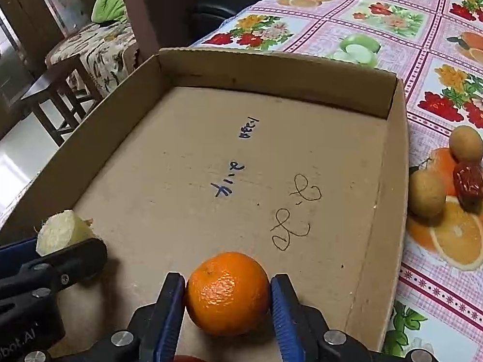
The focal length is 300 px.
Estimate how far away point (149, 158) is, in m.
0.21
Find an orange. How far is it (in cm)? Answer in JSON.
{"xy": [229, 290], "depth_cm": 10.7}
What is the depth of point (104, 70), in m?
1.56
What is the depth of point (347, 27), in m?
0.27
